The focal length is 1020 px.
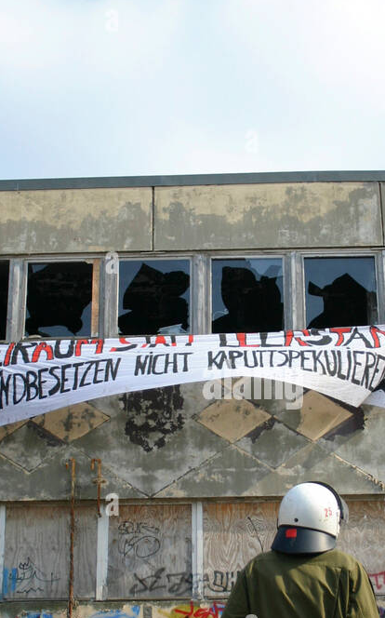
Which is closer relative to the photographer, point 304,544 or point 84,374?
point 304,544

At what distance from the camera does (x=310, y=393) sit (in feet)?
42.2

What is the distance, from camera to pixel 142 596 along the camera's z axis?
12.3m

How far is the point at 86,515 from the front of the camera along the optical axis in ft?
41.4

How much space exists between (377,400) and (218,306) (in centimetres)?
249

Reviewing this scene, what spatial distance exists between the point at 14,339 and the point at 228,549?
12.9 ft

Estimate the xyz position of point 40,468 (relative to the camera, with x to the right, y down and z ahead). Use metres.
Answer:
(-1.91, 2.00, 12.82)

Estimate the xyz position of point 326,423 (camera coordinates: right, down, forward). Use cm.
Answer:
(169, 143, 1272)

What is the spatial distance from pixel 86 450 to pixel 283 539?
7.95 metres

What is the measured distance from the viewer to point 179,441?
41.9 ft

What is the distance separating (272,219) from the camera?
1389cm

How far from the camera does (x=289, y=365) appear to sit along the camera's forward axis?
12.6m

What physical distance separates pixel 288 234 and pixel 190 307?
5.42 feet

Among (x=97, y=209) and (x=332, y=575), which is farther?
(x=97, y=209)

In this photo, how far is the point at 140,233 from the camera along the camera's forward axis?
45.6 ft

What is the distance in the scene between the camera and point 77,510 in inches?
498

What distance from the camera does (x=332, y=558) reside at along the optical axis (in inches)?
199

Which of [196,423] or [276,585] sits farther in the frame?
[196,423]

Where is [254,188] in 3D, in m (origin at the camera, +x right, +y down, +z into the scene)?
(0.84, -1.61, 14.07)

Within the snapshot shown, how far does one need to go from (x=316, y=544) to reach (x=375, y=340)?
7933 mm

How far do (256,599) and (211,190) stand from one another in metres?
9.53
